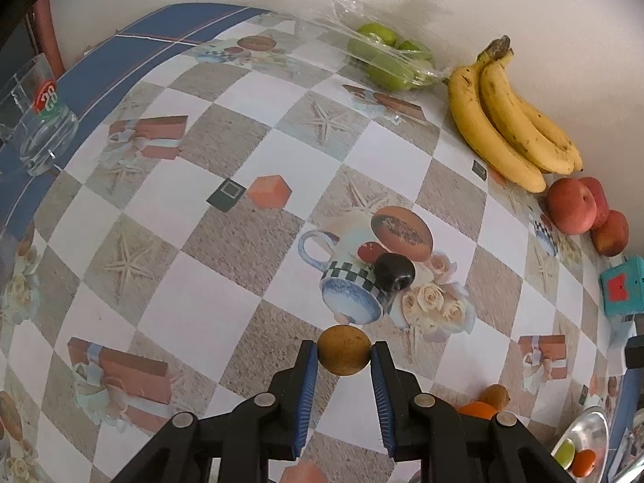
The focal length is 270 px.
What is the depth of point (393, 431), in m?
0.067
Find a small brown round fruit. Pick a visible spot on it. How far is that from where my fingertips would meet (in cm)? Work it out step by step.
Where the fingertips would meet: pixel (340, 347), depth ≈ 13.1 cm
Small brown round fruit: pixel (344, 347), depth ≈ 12.1 cm
Forward = object depth - fingertip depth = 12.1 - 13.1 = -1.0 cm
Right of the fingertips ≈ 0.2 cm
Down from the fingertips ≈ -0.2 cm
Distance = sqrt(forward^2 + right^2 + down^2) = sqrt((-1.0)^2 + 0.2^2 + (-0.2)^2) = 1.0 cm
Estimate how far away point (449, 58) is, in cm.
25.0
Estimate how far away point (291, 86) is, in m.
0.216
